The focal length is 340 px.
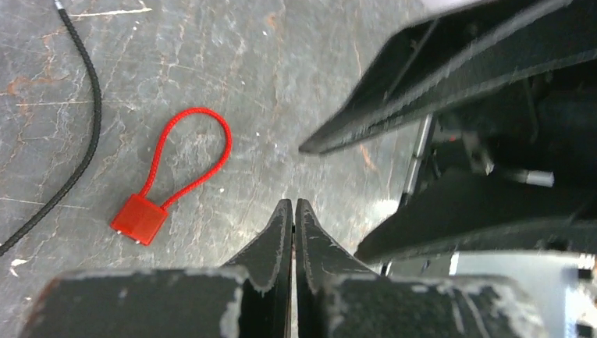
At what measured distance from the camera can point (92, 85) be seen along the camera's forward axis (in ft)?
0.916

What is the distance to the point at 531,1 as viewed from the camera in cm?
10.8

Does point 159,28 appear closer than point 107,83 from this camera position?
No

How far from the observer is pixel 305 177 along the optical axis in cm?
38.1

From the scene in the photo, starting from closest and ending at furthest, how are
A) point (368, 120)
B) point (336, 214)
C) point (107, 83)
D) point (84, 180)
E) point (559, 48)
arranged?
1. point (559, 48)
2. point (368, 120)
3. point (84, 180)
4. point (107, 83)
5. point (336, 214)

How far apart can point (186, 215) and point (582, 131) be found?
280 mm

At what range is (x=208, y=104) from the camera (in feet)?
1.097

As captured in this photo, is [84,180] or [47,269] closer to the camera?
[47,269]

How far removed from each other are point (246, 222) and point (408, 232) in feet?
0.677

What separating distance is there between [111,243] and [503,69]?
0.285 m

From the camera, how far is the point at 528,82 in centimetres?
13.2

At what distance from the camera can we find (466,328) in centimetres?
3.1

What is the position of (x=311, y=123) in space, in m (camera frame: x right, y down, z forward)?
(0.016, -0.054, 0.399)

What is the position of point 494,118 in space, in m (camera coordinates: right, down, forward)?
(0.088, -0.023, 0.151)

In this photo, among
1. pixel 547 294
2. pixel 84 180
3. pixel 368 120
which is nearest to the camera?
pixel 368 120

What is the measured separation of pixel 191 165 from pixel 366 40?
313 mm

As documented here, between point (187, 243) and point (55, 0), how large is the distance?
233 mm

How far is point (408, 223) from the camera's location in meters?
0.161

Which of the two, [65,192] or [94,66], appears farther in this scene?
[94,66]

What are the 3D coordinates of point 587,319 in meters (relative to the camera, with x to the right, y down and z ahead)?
(0.579, 0.302, 0.676)

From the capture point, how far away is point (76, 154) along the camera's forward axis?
0.268m

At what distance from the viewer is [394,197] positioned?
0.452m

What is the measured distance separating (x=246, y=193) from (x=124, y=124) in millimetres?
128
